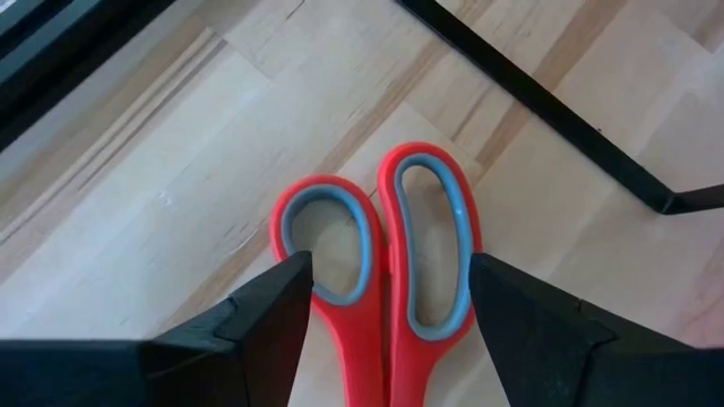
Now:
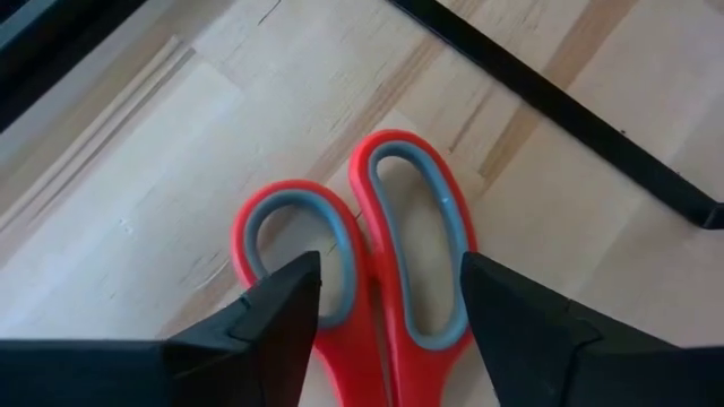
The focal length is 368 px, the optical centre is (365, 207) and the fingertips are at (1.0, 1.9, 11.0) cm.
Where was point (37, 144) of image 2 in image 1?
[83, 123]
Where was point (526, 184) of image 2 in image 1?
[517, 172]
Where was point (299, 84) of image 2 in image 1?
[321, 76]
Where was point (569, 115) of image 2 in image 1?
[556, 116]
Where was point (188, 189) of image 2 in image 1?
[220, 167]
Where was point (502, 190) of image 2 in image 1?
[497, 177]
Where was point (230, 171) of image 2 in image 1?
[258, 152]
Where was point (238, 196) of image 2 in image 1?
[265, 174]
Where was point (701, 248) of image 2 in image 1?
[660, 230]
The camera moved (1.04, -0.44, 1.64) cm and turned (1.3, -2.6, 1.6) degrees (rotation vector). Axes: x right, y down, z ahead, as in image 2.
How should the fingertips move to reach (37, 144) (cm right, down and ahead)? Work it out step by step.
Match in image 1: (83, 123)
Lens distortion: small
With the camera's turn undone = (83, 123) rotated by (-1.3, 2.6, -1.6) degrees = (108, 142)
Shift in x = 108 − 37 = 71 px
Pixels from centre = 108 − 365 = -257 px
Depth = (focal length × move right − pixels from centre × move ahead) ÷ shift = (368 × 1.04 − (-257) × 1.64) ÷ 71 = (382.72 − (-421.48)) ÷ 71 = 804.2 ÷ 71 = 11.3 cm
Right of the camera = (x − centre x) × depth ÷ focal length = (37 − 365) × 11.3 ÷ 368 = -10.1 cm
Down from the camera = (y − centre y) × depth ÷ focal length = (144 − 207) × 11.3 ÷ 368 = -1.9 cm
From the fingertips = (right, down, depth) − fingertips = (-10.1, -1.9, 11.3) − (1.0, 1.9, 11.0) = (-11.1, -3.8, 0.3) cm
Between the fingers? no
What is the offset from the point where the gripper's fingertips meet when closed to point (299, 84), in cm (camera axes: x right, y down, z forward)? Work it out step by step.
Match in image 1: (321, 76)
Lens distortion: small
With the camera's turn undone = (321, 76) rotated by (-1.3, 2.6, -1.6) degrees = (335, 87)
Shift in x = 335 − 299 = 36 px
Pixels from centre = 335 − 365 = -30 px
Depth = (focal length × move right − pixels from centre × move ahead) ÷ shift = (368 × 1.04 − (-30) × 1.64) ÷ 36 = (382.72 − (-49.2)) ÷ 36 = 431.92 ÷ 36 = 12.0 cm
Right of the camera = (x − centre x) × depth ÷ focal length = (299 − 365) × 12.0 ÷ 368 = -2.2 cm
Down from the camera = (y − centre y) × depth ÷ focal length = (84 − 207) × 12.0 ÷ 368 = -4.0 cm
From the fingertips = (right, down, depth) − fingertips = (-2.2, -4.0, 12.0) − (1.0, 1.9, 11.0) = (-3.2, -5.9, 1.0) cm
Between the fingers? no
